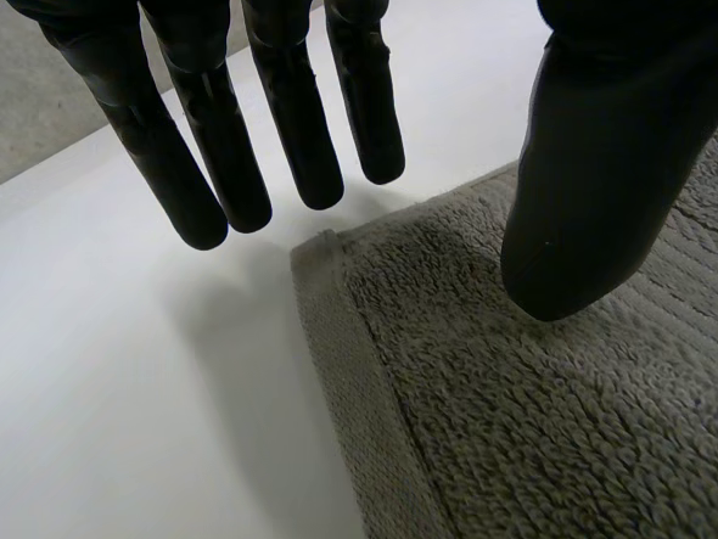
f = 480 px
> Where along the depth axis is the surface at (41, 149), counting from the camera (centimeters)?
49 cm.
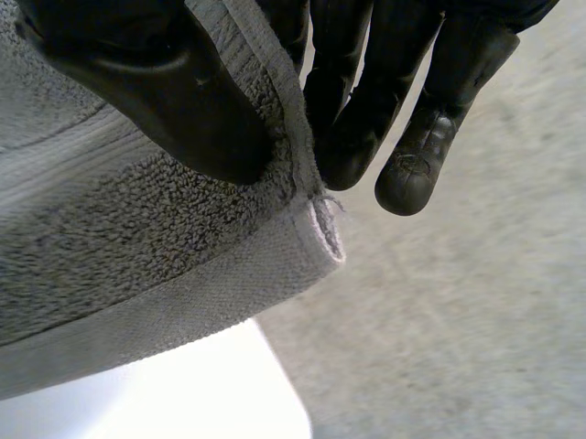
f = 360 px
> Where along the depth axis is the surface at (439, 304), counting from the camera (centimeters)?
62 cm.
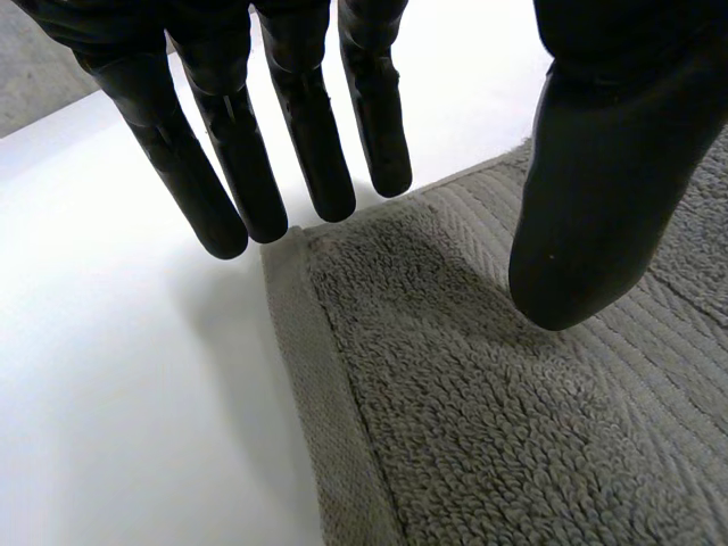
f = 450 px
> Where along the depth axis is the surface at (56, 75), counting from the camera (centimeters)?
47 cm.
